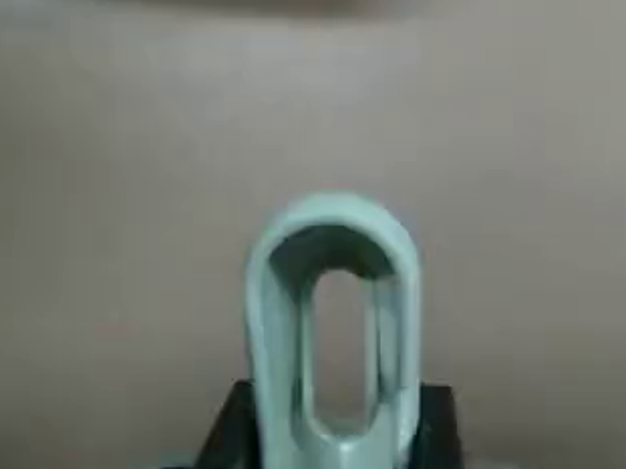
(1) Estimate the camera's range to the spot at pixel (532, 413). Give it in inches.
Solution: 12.4 in
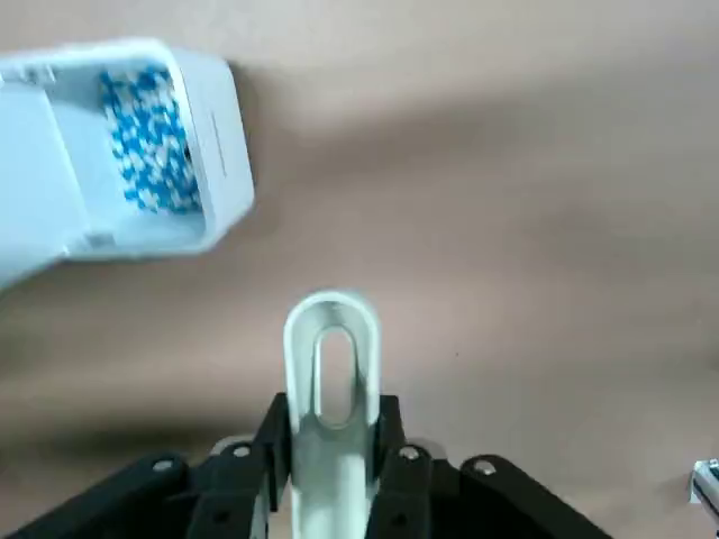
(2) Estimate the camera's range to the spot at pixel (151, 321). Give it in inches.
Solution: 20.6 in
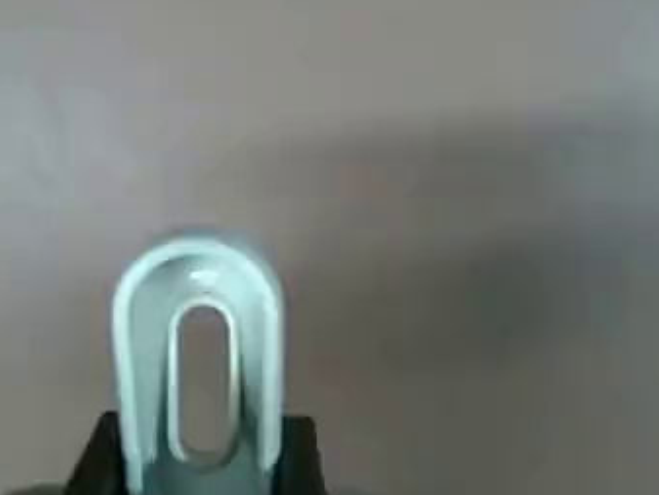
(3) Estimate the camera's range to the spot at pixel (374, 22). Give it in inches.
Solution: 13.7 in
